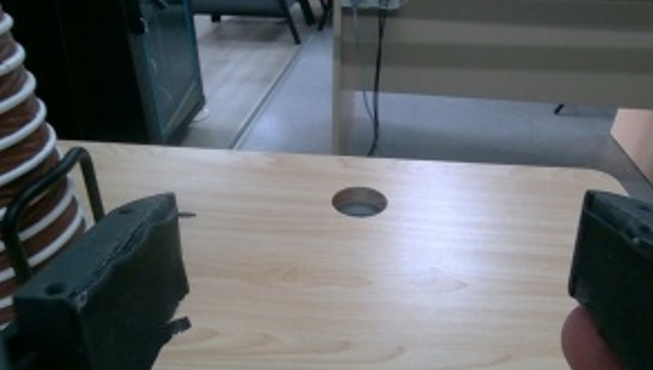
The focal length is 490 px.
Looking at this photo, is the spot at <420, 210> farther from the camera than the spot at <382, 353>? yes
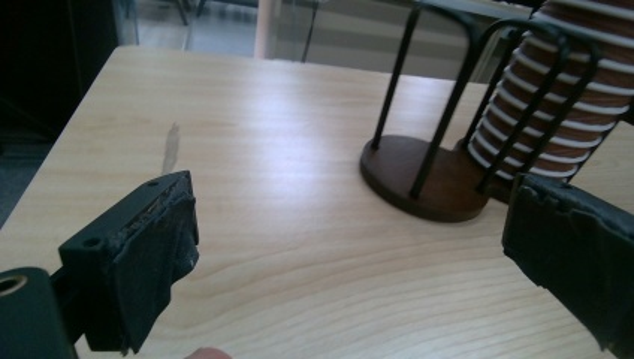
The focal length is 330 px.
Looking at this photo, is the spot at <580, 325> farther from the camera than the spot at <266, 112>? no
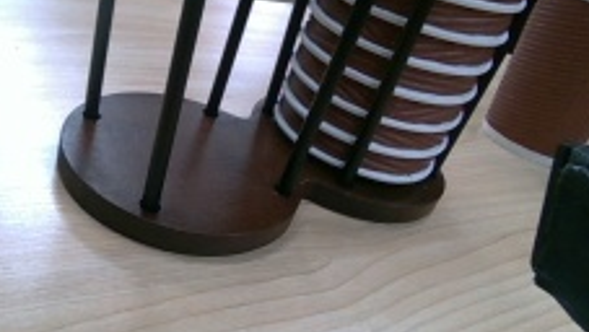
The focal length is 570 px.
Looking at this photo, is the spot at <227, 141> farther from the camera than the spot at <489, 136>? no
